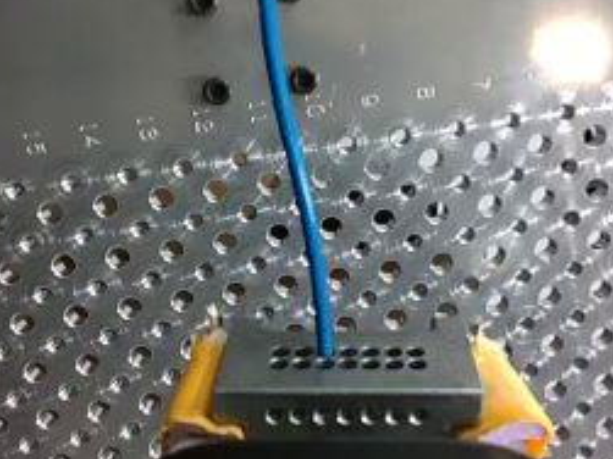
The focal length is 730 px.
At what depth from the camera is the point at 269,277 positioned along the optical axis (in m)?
0.28

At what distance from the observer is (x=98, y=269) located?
0.28 metres

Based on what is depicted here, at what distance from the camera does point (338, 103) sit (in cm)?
26.4

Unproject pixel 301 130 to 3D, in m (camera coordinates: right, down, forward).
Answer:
(-0.002, -0.036, 0.266)

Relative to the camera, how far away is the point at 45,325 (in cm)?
28.2

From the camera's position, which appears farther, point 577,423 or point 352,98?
point 577,423

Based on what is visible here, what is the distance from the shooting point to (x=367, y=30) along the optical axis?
10.18 inches

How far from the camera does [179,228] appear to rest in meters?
0.27

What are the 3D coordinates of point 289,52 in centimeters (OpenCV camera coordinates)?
(-0.6, -6.2, 26.0)

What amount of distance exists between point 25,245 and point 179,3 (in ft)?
0.34

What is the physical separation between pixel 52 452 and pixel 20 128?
0.13 metres

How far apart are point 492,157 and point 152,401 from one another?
0.536 feet

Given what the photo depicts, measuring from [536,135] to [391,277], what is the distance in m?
0.07

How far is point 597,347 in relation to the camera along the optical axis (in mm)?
287

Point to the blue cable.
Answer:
(299,174)

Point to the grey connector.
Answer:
(348,389)

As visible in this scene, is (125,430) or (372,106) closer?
(372,106)

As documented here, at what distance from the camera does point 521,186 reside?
0.892 ft
